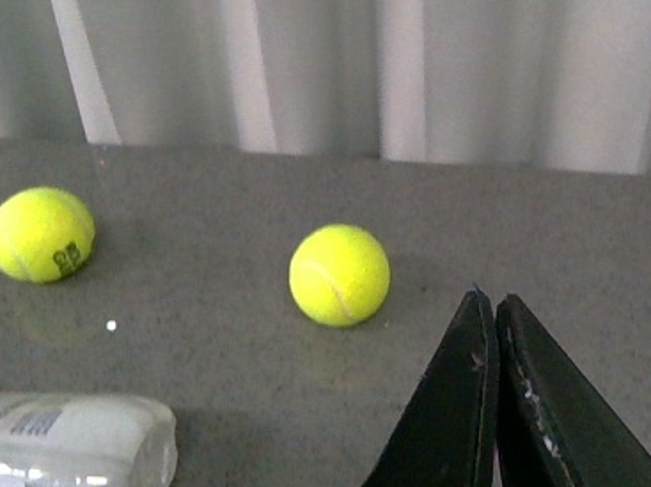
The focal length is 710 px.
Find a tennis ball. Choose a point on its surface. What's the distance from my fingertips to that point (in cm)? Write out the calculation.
Where the fingertips would meet: pixel (474, 314), depth ≈ 10.0 cm
Tennis ball: pixel (337, 270), depth ≈ 46.4 cm
Ahead = object depth - fingertip depth = 46.4 - 10.0 = 36.4 cm
Right of the fingertips ≈ -6.1 cm
Down from the fingertips ≈ 5.3 cm
Total distance = sqrt(ahead^2 + right^2 + down^2) = sqrt(36.4^2 + (-6.1)^2 + 5.3^2) = 37.3 cm
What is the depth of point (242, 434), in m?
0.411
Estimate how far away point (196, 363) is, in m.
0.459
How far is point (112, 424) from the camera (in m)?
0.324
